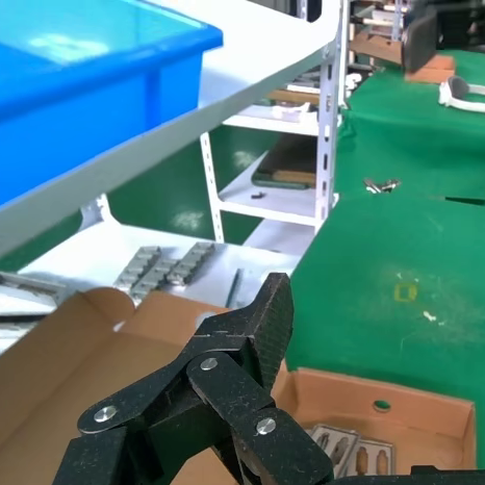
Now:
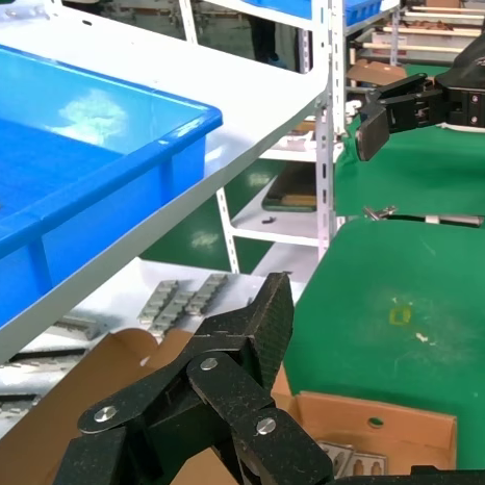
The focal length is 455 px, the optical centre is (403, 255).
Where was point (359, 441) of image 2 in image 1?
[364, 426]
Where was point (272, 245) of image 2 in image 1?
[261, 221]
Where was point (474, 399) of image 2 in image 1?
out of view
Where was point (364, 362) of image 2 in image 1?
[367, 340]
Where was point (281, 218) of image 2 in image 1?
[272, 193]
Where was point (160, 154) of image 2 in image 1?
[147, 61]
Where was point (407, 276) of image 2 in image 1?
[412, 251]
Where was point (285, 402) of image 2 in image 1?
[281, 378]
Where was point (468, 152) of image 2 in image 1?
[473, 132]
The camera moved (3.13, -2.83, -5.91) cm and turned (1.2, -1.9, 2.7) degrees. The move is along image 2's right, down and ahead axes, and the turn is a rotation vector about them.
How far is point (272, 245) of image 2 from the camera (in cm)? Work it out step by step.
In image 1: (261, 221)
Lens distortion: small
With the camera's turn undone = (261, 221) rotated by (-1.2, 1.9, -2.7) degrees = (276, 237)
Shift in y = 237 - 245 = -8 px, too small to triangulate
Depth by eye ≈ 206.0 cm
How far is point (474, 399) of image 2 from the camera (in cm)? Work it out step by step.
In image 1: out of view, so can't triangulate
Depth by eye ≈ 56.3 cm
